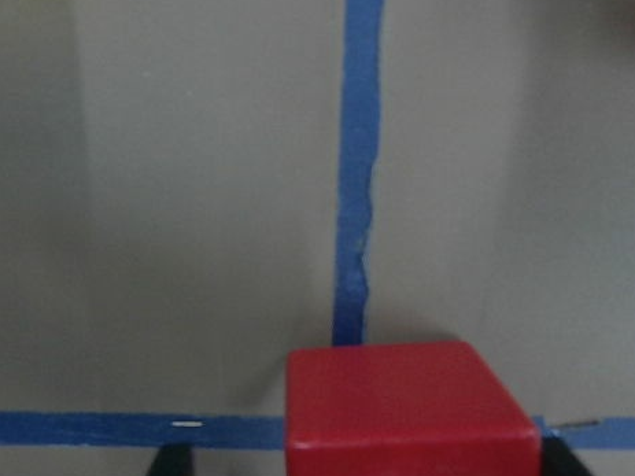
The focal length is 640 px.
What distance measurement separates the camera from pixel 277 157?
0.16 metres

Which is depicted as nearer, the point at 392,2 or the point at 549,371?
the point at 392,2

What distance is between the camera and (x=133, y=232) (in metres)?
0.16

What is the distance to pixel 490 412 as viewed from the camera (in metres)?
0.13

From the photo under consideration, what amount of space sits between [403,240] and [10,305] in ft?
0.33

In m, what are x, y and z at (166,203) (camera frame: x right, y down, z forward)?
(-0.038, -0.009, 0.158)

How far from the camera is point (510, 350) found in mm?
171

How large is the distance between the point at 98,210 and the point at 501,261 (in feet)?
0.34

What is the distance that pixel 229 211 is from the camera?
15.9cm

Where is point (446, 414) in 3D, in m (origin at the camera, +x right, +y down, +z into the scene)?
(0.026, 0.036, 0.129)

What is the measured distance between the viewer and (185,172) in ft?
0.51

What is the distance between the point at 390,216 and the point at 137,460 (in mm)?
95

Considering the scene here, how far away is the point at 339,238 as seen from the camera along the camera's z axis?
162mm

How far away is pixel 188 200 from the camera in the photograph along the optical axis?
15.8cm

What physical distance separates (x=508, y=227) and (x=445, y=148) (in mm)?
26

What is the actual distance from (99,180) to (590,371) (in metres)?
0.14

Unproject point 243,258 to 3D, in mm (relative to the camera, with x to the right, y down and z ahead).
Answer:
(-19, 5, 162)

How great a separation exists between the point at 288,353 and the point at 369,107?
0.07 metres

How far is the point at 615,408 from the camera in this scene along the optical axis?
17.6cm

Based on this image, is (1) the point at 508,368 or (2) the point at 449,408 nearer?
(2) the point at 449,408
